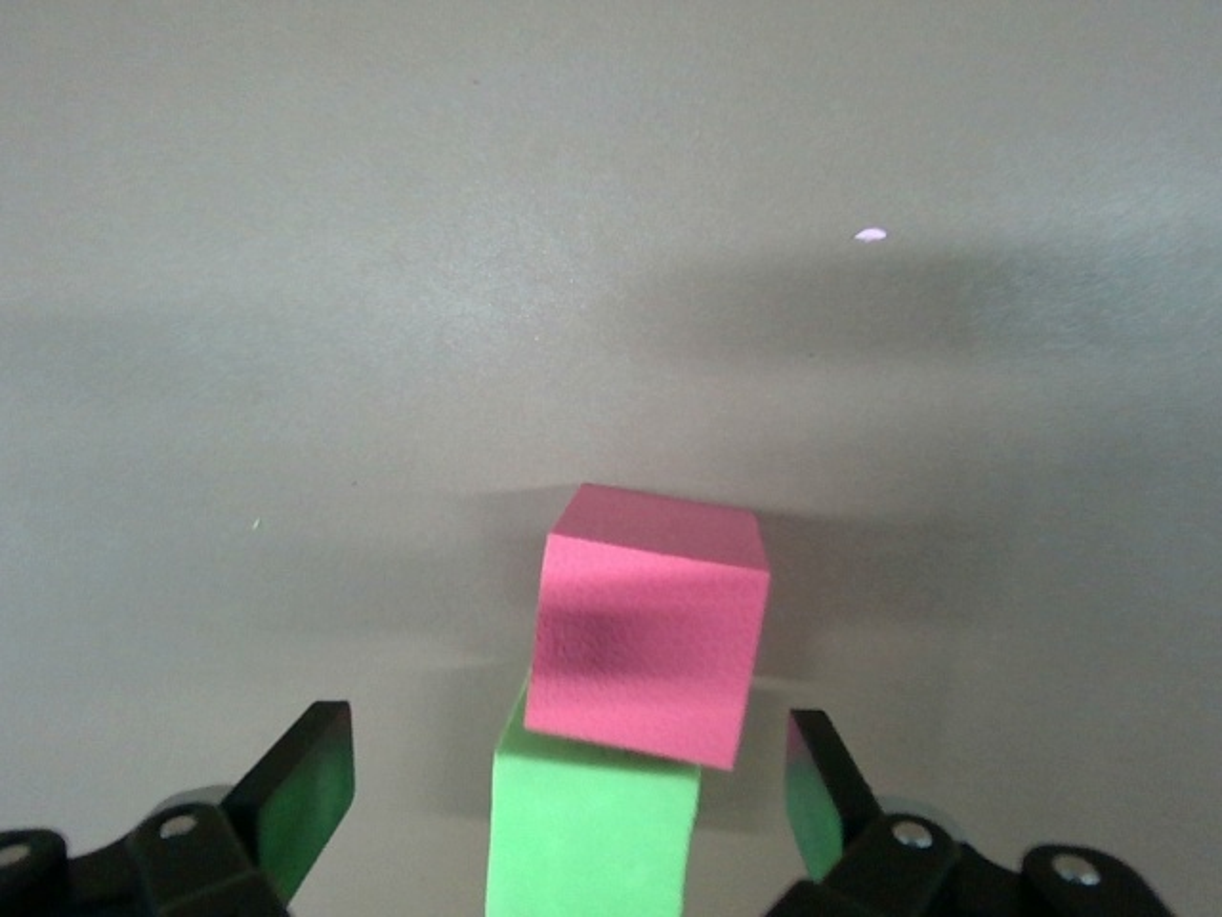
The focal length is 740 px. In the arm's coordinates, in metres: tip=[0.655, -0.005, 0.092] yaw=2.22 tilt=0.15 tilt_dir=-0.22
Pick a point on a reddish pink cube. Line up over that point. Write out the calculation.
Reddish pink cube: at (652, 619)
Where the gripper would land: (596, 664)
Gap right in the picture ≈ 0.015 m
Gap up in the picture ≈ 0.014 m
Picture right, in the arm's axes = (cos(yaw), sin(yaw)) = (cos(2.22), sin(2.22)) = (-0.605, 0.797)
Picture up, in the arm's axes = (-sin(yaw), cos(yaw)) = (-0.797, -0.605)
Move = gap right × picture right + gap up × picture up = 0.015 × (-0.605, 0.797) + 0.014 × (-0.797, -0.605) = (-0.020, 0.003) m
Target = tip + move = (0.655, -0.005) + (-0.020, 0.003) = (0.635, -0.002) m
Distance to move = √((-0.020)² + 0.003²) = 0.02022 m
Already lined up (within 0.02 m)? 0.02022 ≥ 0.02, so no
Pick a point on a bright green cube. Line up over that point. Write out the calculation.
Bright green cube: at (589, 831)
Where the gripper would land: (596, 664)
Gap right in the picture ≈ -0.004 m
Gap up in the picture ≈ -0.053 m
Picture right, in the arm's axes = (cos(yaw), sin(yaw)) = (cos(2.22), sin(2.22)) = (-0.605, 0.797)
Picture up, in the arm's axes = (-sin(yaw), cos(yaw)) = (-0.797, -0.605)
Move = gap right × picture right + gap up × picture up = -0.004 × (-0.605, 0.797) + (-0.053) × (-0.797, -0.605) = (0.045, 0.029) m
Target = tip + move = (0.655, -0.005) + (0.045, 0.029) = (0.700, 0.024) m
Distance to move = √(0.045² + 0.029²) = 0.054 m
Already lined up (within 0.02 m)? 0.054 ≥ 0.02, so no
